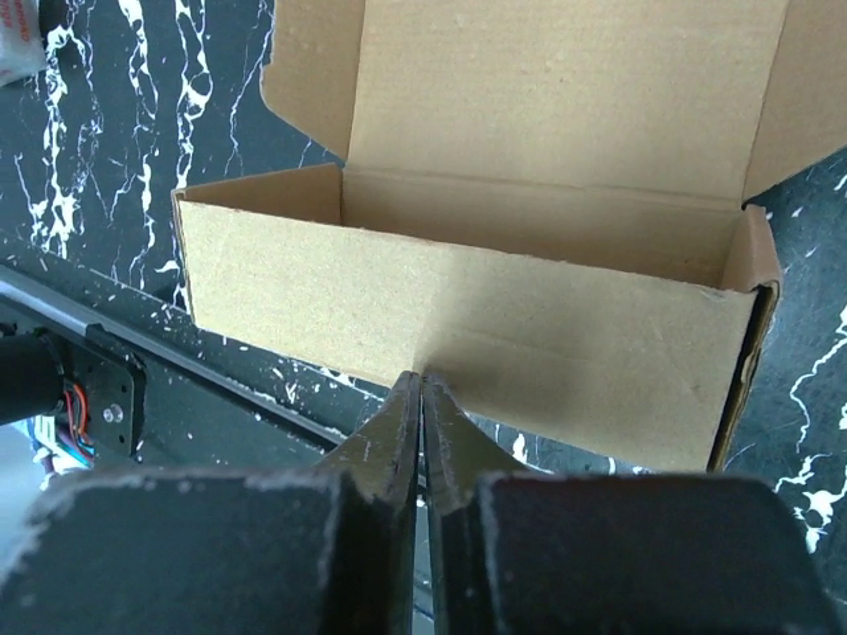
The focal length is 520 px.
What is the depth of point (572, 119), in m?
0.203
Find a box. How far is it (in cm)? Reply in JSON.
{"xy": [531, 232], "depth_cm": 21.6}
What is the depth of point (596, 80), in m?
0.197
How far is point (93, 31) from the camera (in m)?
0.331
